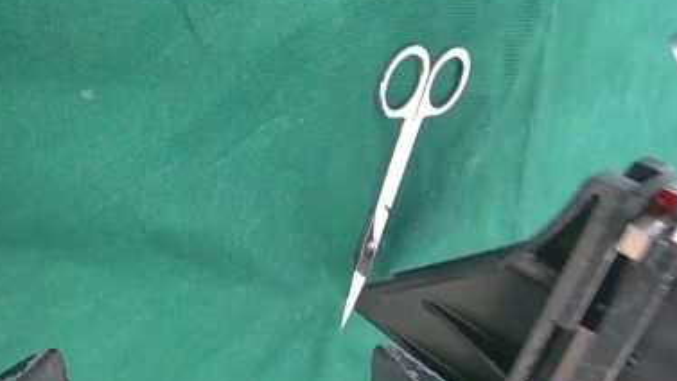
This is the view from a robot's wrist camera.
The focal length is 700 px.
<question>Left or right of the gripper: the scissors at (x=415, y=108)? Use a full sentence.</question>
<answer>For alignment with the scissors at (x=415, y=108), the direction of travel is right.</answer>
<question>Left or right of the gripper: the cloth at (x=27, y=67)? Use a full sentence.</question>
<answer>For alignment with the cloth at (x=27, y=67), the direction of travel is left.</answer>
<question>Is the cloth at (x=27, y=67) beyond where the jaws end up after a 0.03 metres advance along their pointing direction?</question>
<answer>yes</answer>
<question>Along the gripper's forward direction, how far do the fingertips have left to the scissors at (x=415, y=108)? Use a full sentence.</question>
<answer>In the pointing direction, the distance still to close between the jaws and the scissors at (x=415, y=108) is 14.4 centimetres.</answer>
